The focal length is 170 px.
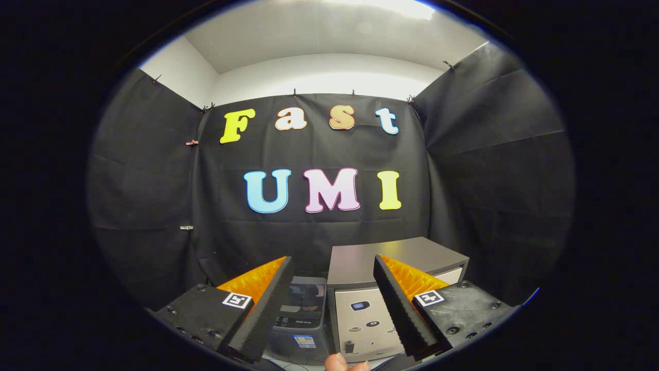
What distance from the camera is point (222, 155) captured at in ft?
3.23

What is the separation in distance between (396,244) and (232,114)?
1479mm

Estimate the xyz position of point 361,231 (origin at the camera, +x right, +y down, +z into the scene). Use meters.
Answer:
(0.163, 0.271, 0.981)

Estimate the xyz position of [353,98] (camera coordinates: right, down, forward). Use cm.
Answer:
(15.1, -84.0, 111.8)

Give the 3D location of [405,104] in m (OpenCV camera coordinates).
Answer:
(0.599, -0.845, 1.143)

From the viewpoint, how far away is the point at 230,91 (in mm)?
1127

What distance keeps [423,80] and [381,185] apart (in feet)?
4.66

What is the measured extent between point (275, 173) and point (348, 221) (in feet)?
1.81

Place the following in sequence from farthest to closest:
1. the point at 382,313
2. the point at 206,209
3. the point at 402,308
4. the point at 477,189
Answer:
the point at 206,209, the point at 477,189, the point at 382,313, the point at 402,308

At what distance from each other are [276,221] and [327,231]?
1.008 feet

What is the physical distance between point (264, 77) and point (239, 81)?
1.032ft

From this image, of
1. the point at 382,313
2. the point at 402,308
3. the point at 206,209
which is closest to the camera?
the point at 402,308

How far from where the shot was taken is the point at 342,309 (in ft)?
1.08

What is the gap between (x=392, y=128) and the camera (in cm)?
109.9

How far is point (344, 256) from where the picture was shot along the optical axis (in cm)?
50.8

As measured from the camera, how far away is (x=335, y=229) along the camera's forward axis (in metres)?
0.97

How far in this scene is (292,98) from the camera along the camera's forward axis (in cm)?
108.5

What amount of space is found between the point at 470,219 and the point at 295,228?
3.517 ft

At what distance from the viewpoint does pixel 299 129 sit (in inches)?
41.37

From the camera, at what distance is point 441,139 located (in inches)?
36.14

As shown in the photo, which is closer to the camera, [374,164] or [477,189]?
[477,189]

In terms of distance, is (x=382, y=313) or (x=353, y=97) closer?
(x=382, y=313)

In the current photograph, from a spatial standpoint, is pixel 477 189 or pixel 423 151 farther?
pixel 423 151
